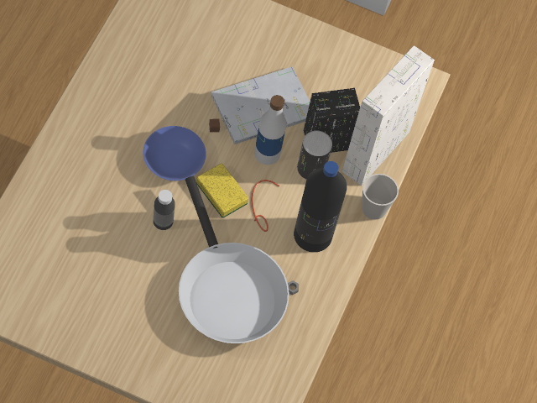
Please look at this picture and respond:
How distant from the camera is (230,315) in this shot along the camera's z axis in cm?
345.6

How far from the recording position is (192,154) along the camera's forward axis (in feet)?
11.911

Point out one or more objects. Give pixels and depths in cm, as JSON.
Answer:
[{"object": "box", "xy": [334, 116], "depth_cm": 353.2}, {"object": "can", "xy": [314, 152], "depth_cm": 353.2}]

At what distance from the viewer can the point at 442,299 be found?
177.45 inches

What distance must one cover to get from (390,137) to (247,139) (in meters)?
0.337

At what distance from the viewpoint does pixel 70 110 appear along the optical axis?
366.3 cm

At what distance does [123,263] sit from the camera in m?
3.494

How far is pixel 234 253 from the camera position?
3506mm

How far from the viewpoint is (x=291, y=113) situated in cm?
370.1

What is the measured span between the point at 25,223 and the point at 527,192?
176.2 cm

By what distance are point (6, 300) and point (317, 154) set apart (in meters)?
0.754

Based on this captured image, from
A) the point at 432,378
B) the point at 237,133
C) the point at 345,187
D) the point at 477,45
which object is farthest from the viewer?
the point at 477,45

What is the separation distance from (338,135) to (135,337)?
65.7 cm

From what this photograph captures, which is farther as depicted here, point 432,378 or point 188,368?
point 432,378

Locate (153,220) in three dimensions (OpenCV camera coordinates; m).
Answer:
(-0.255, 0.042, 3.529)

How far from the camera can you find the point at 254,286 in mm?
3494

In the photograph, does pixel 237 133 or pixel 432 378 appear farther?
pixel 432 378

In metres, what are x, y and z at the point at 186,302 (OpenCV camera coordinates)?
(-0.177, 0.219, 3.442)
